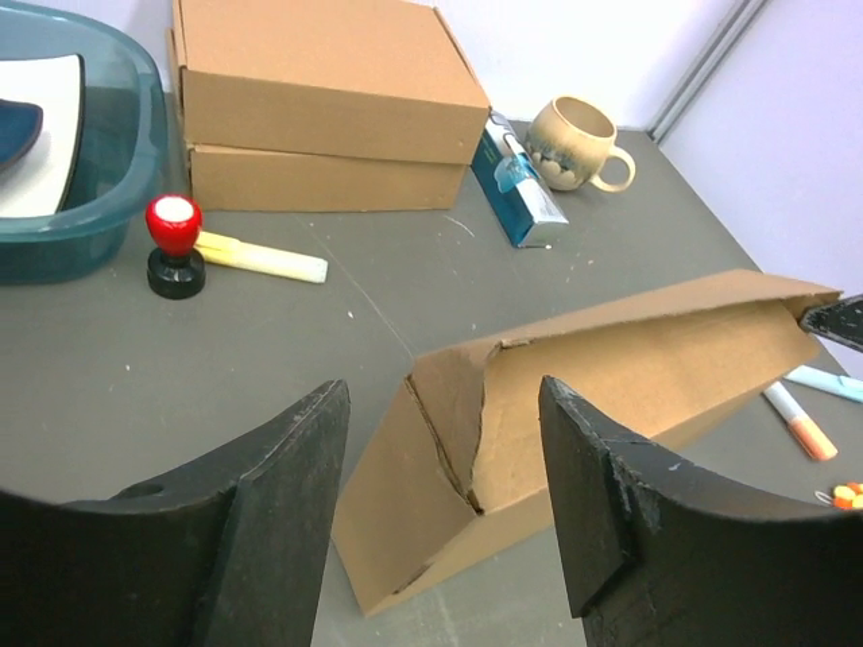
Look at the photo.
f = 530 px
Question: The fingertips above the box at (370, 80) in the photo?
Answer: No.

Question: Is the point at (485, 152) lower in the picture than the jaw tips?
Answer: No.

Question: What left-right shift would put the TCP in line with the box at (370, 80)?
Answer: That's 62 mm left.

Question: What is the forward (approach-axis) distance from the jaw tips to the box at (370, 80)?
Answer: I'd say 359 mm.

